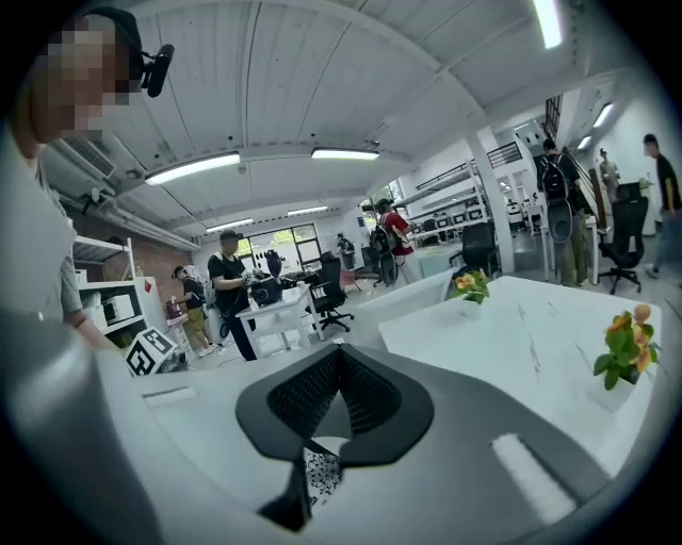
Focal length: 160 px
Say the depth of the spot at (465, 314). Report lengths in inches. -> Estimated at 17.8 in.
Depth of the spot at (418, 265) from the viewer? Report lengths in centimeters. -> Roughly 228.1 cm.
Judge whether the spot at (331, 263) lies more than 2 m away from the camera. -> Yes
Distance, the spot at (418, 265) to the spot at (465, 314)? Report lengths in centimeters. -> Around 198.0 cm, point to point.
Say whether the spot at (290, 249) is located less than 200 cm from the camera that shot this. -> No
